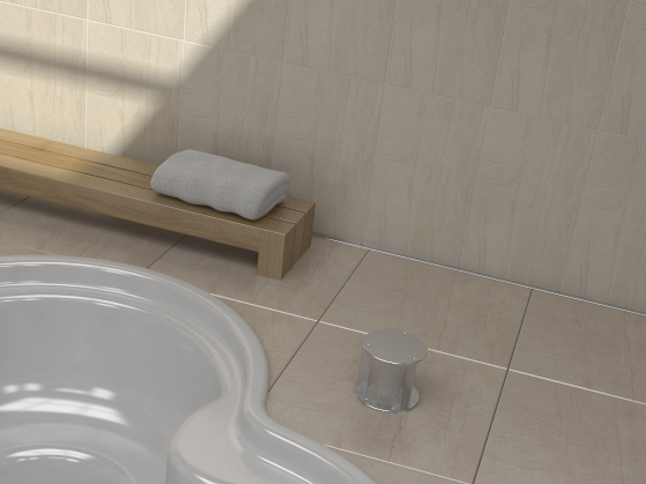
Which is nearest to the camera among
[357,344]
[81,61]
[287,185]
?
[357,344]

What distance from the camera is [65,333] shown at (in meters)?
2.76

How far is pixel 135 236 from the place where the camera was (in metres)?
2.97

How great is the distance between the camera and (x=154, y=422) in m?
2.76

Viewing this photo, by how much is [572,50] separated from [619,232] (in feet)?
1.74

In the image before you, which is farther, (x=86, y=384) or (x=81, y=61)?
(x=81, y=61)

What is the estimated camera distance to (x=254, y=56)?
297 cm

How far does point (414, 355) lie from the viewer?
7.47 feet

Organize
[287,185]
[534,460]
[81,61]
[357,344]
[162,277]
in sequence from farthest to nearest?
[81,61]
[287,185]
[162,277]
[357,344]
[534,460]

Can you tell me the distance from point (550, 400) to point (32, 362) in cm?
136

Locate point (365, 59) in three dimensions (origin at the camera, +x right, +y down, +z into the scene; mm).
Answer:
(121, -508, 2871)

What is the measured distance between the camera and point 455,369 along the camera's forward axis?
2.50 metres

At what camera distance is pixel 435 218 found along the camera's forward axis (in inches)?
118

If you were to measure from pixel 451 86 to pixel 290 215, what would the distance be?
0.57 meters

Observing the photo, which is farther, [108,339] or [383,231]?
[383,231]

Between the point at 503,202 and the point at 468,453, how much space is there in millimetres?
937

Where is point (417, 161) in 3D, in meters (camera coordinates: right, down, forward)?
(0.27, -0.23, 2.94)

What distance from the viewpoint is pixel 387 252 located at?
306 cm

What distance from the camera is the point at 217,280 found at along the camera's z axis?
2.78 metres

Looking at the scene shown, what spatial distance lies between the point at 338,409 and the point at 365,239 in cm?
89

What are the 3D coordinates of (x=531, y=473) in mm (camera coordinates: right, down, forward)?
(442, 492, 2140)

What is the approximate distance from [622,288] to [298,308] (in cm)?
94

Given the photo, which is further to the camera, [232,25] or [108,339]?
[232,25]
